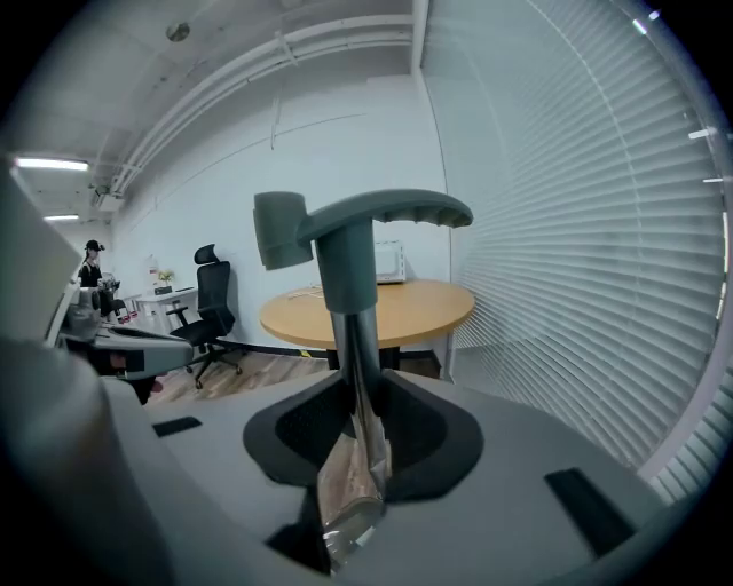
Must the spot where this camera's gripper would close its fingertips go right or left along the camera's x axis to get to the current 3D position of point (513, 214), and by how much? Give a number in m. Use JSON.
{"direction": "right", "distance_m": 0.433}

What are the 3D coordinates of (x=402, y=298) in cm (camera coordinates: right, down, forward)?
(14.1, 3.7, 66.7)

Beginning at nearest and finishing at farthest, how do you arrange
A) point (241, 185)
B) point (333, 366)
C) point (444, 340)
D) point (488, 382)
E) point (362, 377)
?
point (362, 377) → point (488, 382) → point (333, 366) → point (444, 340) → point (241, 185)

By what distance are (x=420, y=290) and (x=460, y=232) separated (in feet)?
1.133

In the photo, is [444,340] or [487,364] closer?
[487,364]

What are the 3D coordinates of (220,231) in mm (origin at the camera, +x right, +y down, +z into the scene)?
(-1406, -550, 1330)

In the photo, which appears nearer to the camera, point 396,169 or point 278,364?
point 396,169

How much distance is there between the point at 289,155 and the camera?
1.120 meters

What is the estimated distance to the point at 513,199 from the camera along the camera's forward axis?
1.228 ft

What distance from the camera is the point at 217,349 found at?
1.363 m

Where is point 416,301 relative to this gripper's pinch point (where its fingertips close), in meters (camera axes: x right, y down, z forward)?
(0.186, -0.007, 0.500)

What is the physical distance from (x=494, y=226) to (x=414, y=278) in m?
0.641

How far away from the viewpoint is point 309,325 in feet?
1.484

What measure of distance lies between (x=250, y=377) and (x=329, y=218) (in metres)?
1.643

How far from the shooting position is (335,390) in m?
0.085

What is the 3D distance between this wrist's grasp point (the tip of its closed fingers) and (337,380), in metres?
0.021

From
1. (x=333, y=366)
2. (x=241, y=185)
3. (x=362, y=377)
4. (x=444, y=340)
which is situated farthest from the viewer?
(x=241, y=185)

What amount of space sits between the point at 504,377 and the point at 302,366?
1392 millimetres

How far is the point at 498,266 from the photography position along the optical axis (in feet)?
1.633

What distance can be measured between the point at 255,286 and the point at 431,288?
1.423 metres

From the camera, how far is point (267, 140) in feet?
3.661

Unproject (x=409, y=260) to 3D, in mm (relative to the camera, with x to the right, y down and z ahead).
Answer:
(276, -183, 1088)

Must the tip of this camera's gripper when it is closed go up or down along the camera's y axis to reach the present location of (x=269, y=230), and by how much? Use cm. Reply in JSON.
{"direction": "up", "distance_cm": 7.4}

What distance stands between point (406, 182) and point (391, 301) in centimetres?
85.7

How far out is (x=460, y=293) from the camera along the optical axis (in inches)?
25.65

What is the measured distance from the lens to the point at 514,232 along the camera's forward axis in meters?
0.399
